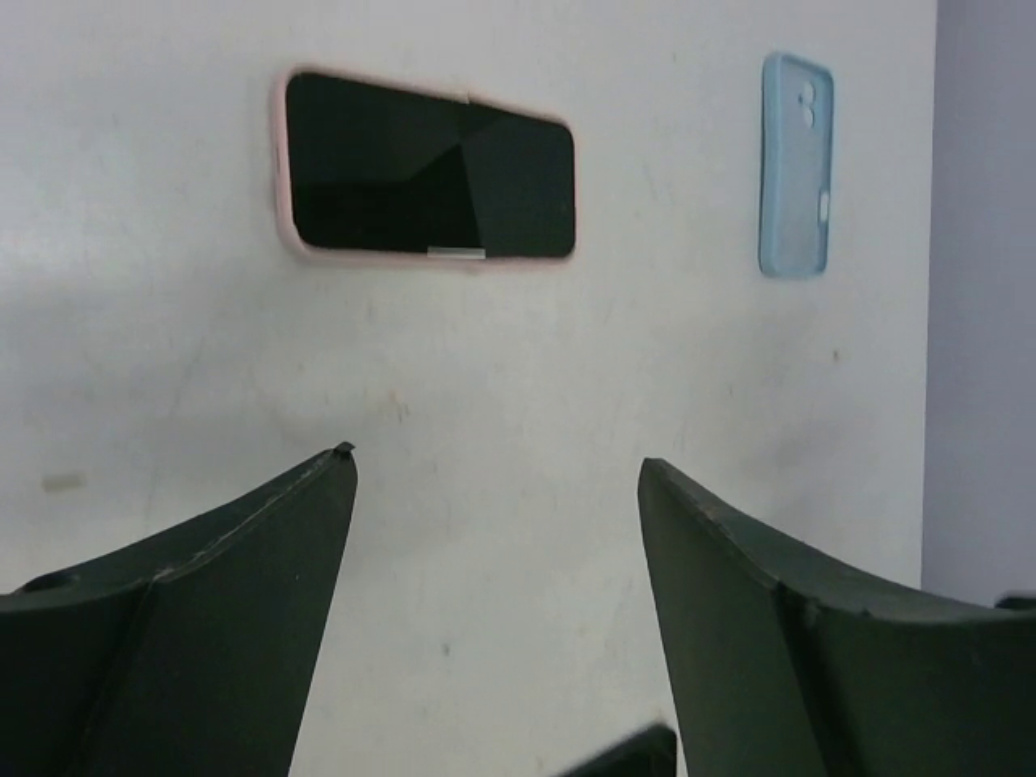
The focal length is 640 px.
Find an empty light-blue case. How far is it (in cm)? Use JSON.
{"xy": [795, 162], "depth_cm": 45.6}
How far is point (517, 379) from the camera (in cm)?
32.7
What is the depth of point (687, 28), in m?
0.380
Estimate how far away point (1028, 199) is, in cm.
58.8
